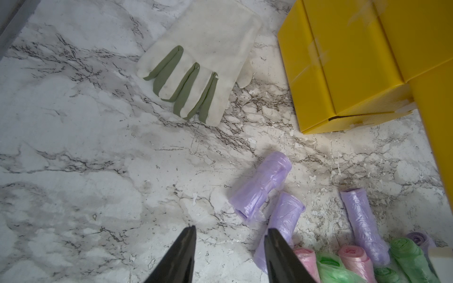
Input: If I slice the image with a vertical cut through the gripper, which piece, left or right, would contain the pink roll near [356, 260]?
Output: right
Input: If someone crossed the pink roll over to the gripper's opposite side, would it move left or right as seen by the camera?
Output: left
Input: Reading the image line by line, starting at the top like a page of text, which of the glove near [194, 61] or the pink roll comes earlier?
Output: the glove
